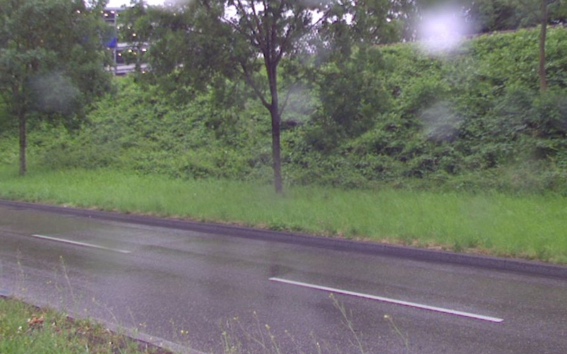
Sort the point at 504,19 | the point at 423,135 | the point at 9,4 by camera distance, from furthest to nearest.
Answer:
1. the point at 504,19
2. the point at 9,4
3. the point at 423,135

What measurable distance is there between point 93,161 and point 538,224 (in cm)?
2237

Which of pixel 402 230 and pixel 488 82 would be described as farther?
pixel 488 82

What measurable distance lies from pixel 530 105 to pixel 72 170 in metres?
19.8

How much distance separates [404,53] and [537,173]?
12.3 meters

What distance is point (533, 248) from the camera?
9415mm

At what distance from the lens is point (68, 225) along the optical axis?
57.2ft

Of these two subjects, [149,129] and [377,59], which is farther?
[149,129]

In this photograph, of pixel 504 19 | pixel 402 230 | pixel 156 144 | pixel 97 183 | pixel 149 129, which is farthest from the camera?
pixel 504 19

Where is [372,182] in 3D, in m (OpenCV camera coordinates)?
(2.67, 0.14, 19.00)

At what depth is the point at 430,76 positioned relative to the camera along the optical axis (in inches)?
977

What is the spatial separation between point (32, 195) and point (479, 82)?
50.6ft

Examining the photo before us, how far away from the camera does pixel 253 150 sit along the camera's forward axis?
77.4ft

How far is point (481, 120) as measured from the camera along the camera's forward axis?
20331 mm

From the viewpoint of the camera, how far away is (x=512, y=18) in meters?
46.2

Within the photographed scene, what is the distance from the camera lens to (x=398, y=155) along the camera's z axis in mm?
20639

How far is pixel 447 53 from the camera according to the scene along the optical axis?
2587cm

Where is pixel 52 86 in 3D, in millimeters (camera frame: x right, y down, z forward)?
(-8933, -3389, 24050)

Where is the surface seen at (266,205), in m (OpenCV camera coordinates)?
(-0.39, 0.63, 14.79)

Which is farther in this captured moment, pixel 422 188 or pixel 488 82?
pixel 488 82

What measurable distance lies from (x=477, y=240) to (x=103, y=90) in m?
20.1

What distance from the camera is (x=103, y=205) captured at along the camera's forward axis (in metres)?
16.2

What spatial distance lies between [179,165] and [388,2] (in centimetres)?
1153
